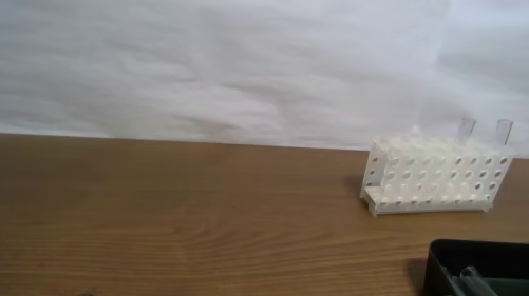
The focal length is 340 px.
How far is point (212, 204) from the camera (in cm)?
46.0
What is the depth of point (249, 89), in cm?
58.5
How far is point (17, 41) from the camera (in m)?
0.554
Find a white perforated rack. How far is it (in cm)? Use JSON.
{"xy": [432, 174], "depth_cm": 43.8}
